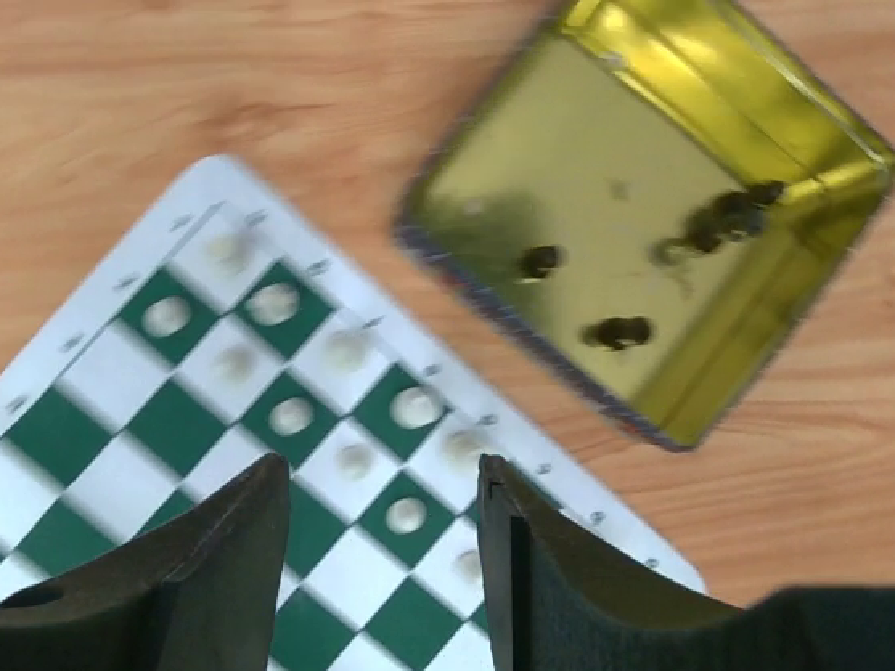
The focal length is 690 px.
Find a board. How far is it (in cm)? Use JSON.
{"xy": [224, 321], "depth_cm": 32.6}
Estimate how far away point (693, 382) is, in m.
0.34
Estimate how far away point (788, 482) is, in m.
0.36
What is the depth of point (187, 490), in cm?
32.5
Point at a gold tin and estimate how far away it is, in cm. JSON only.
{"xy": [649, 111], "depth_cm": 34.8}
